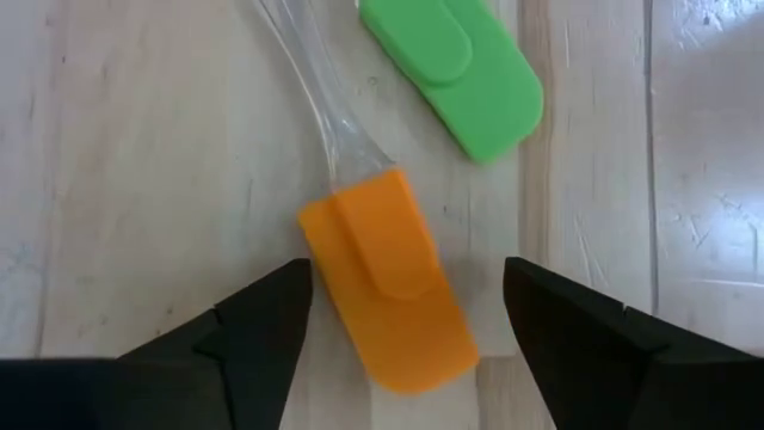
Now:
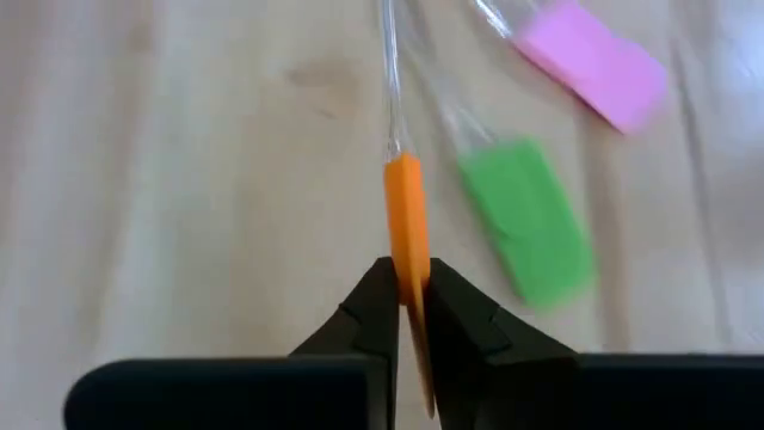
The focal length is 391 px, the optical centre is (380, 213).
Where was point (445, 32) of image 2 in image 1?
out of view
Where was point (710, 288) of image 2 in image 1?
[650, 158]
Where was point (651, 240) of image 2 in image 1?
[592, 98]
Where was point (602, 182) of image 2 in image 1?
[542, 21]
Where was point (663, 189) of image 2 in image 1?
[614, 36]
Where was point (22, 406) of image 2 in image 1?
out of view
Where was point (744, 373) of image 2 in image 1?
on the gripper
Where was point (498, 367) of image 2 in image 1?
on the gripper
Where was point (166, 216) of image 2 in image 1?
out of view
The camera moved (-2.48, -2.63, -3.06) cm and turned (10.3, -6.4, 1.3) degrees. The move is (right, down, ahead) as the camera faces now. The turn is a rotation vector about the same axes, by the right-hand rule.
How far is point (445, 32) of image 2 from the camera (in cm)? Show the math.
Match in image 1: out of view, so can't triangulate
Depth by eye ≈ 16.7 cm
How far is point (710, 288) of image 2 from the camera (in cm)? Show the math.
Match in image 1: (650, 158)
Lens distortion: small
Without the rotation = (650, 158) rotated by (-10.3, 6.4, -1.3) degrees = (716, 220)
Parallax in y = 220 - 288 = -68 px
Pixels from centre = 220 - 213 = 7 px
Depth = (focal length × move down - pixels from centre × move ahead) / parallax = (391 × (-2.63) - 7 × (-3.06)) / (-68) = (-1028.33 - (-21.42)) / (-68) = -1006.91 / (-68) = 14.8 cm
